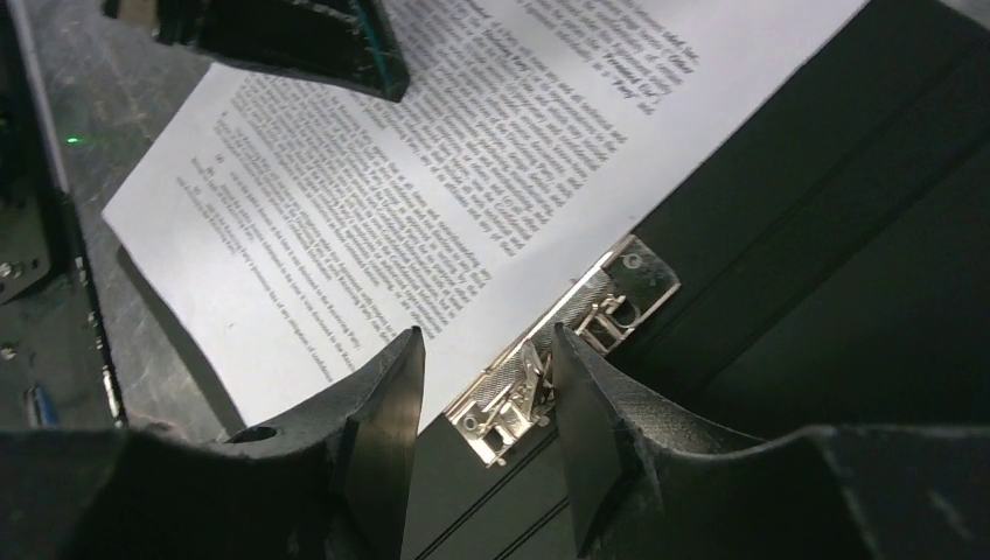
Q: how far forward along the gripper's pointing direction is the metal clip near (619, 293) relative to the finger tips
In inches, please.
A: 1.0 inches ahead.
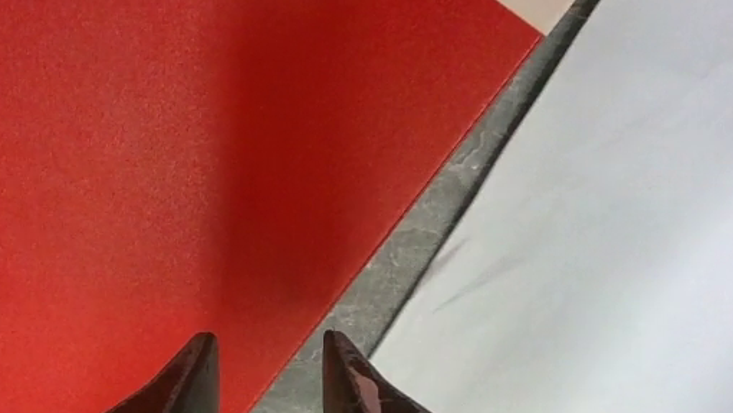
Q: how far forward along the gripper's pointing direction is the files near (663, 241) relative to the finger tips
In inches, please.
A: 1.4 inches ahead.
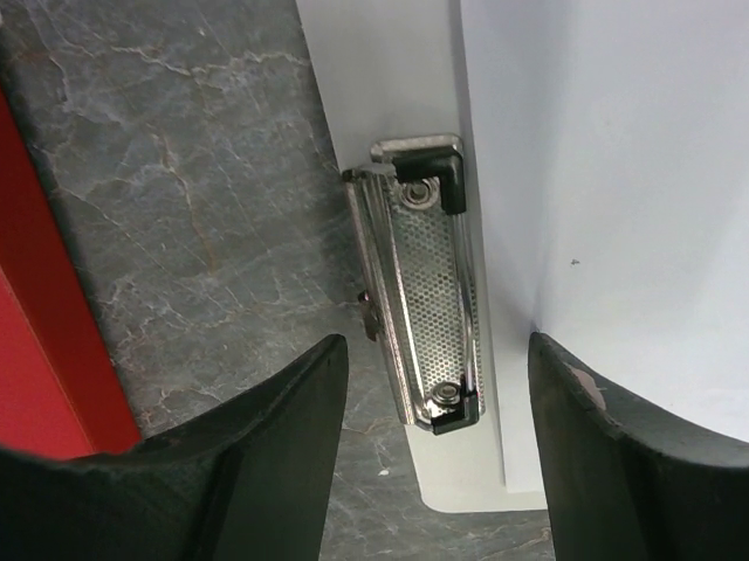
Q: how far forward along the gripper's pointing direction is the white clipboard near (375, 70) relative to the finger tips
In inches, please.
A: 1.0 inches ahead.
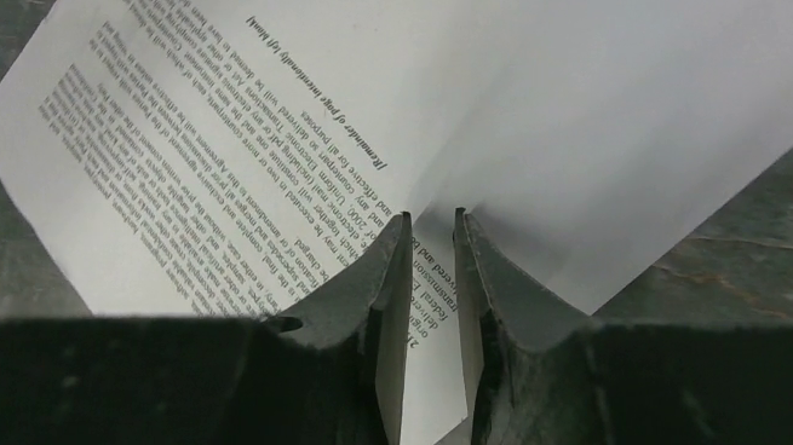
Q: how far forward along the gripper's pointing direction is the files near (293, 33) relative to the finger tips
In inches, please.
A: 2.3 inches ahead.
